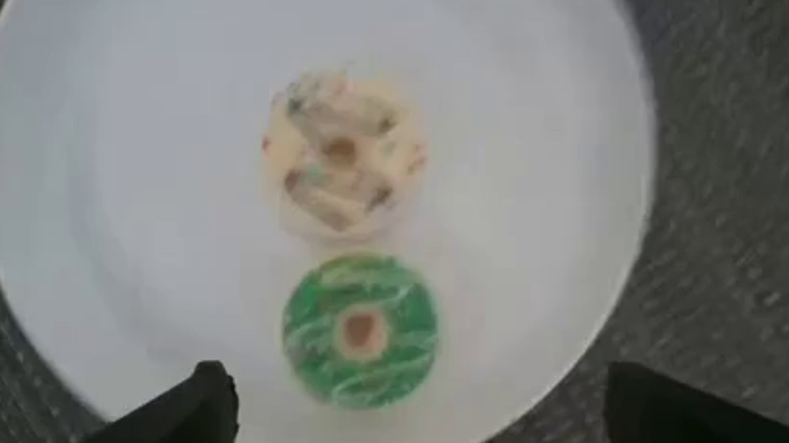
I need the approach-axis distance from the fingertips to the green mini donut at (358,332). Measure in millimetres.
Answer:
Approximately 65 mm.
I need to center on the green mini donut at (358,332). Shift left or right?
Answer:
Left.
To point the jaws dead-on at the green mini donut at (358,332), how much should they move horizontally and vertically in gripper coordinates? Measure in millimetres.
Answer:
Left by 13 mm; down by 20 mm.
